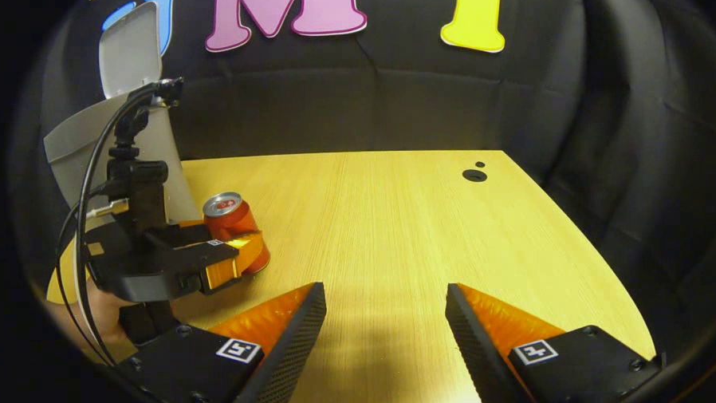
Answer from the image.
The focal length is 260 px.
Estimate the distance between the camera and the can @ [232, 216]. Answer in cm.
24.2

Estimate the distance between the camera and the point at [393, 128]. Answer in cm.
55.2

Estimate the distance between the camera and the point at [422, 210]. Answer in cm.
40.3

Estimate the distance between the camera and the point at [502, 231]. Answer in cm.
34.6

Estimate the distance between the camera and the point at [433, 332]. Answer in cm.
22.3

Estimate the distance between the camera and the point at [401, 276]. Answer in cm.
29.2

